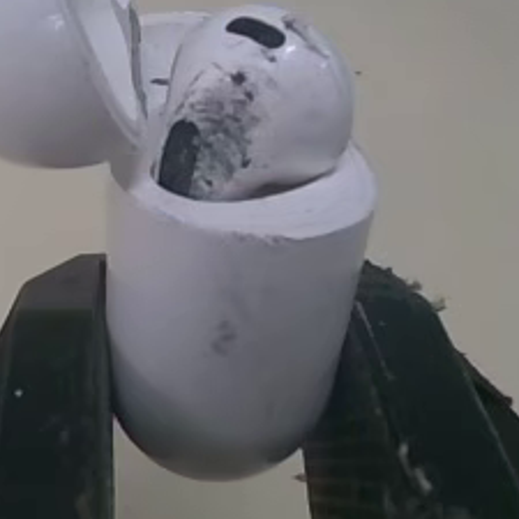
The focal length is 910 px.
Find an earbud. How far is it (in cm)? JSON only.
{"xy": [259, 100], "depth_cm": 6.6}
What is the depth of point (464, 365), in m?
0.07
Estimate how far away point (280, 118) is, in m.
0.07
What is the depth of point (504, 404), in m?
0.07
